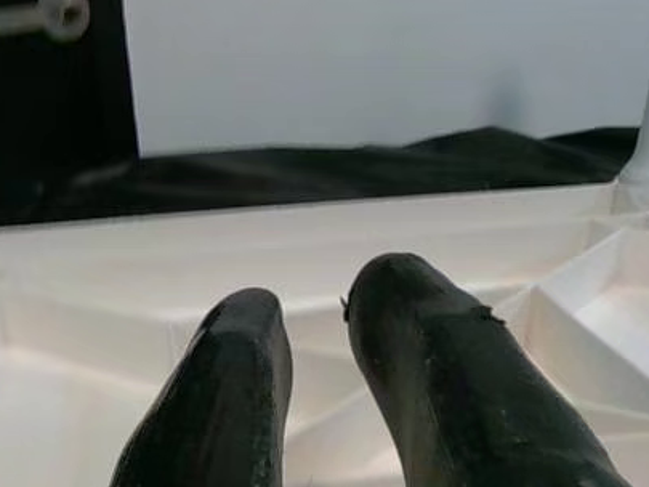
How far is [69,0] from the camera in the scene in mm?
641

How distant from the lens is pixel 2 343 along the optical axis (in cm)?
27.3

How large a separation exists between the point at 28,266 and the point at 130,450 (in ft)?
0.877

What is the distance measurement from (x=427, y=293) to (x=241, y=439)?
0.109 feet

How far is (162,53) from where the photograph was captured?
0.616 metres

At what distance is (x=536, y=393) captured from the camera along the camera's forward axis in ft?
0.216

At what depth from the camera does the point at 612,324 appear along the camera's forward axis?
1.083ft

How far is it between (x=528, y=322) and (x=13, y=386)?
0.745 feet

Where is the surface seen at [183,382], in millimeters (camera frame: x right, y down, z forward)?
(-15, 15, 70)

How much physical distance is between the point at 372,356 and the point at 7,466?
18.2 cm

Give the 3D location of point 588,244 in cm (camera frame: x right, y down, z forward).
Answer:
(14.7, 0.0, 37.1)

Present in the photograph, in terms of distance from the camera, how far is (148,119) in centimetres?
63.8

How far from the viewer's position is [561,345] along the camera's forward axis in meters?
0.289

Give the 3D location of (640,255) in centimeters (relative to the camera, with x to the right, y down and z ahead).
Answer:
(17.2, 0.6, 36.4)

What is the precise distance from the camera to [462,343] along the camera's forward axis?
0.072 metres

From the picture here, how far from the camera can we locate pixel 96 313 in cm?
26.6

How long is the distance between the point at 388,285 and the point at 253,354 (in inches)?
1.01
